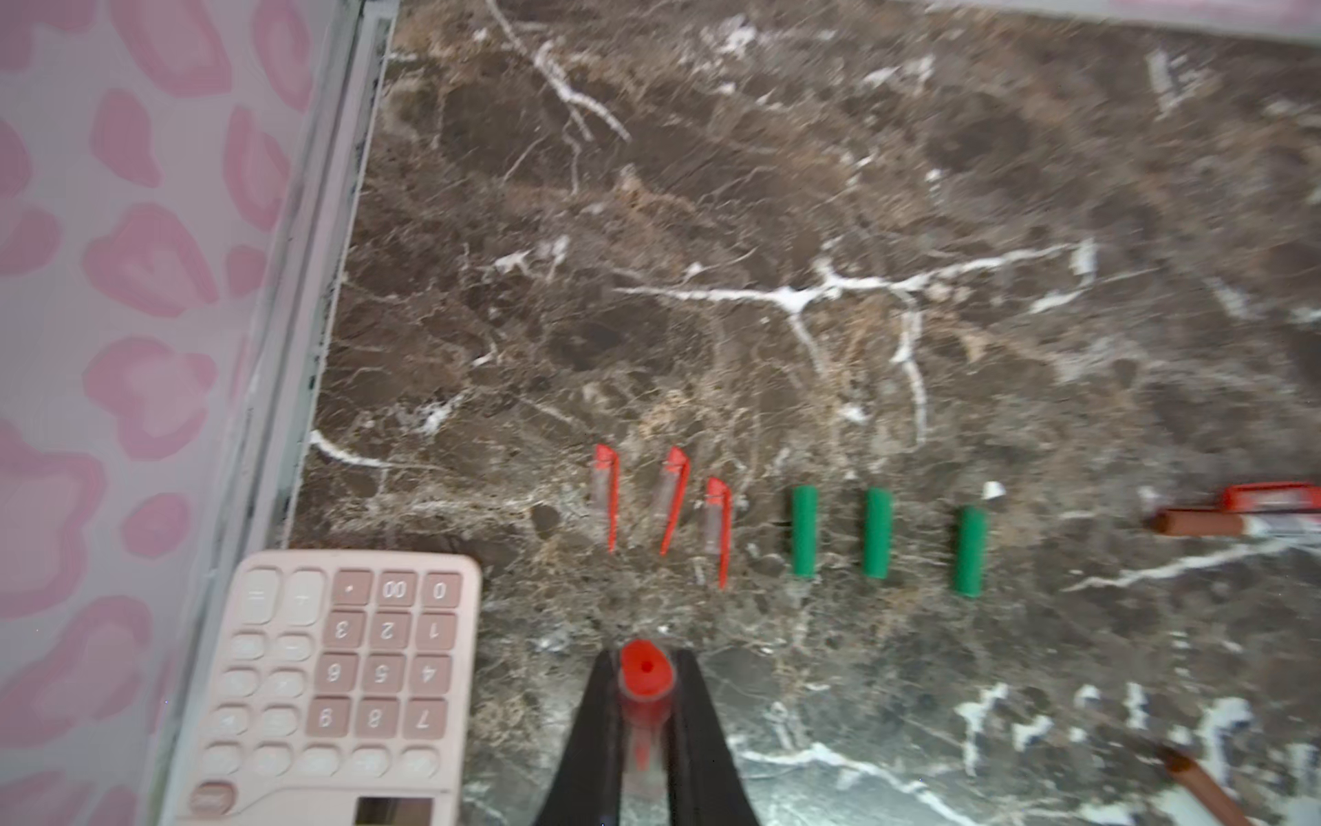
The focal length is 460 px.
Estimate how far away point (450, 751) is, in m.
0.205
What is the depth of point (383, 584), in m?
0.221
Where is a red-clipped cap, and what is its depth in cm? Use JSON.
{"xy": [644, 663], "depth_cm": 8.4}
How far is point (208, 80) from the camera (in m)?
0.257
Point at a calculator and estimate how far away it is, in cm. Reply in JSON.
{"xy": [327, 741], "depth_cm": 20.4}
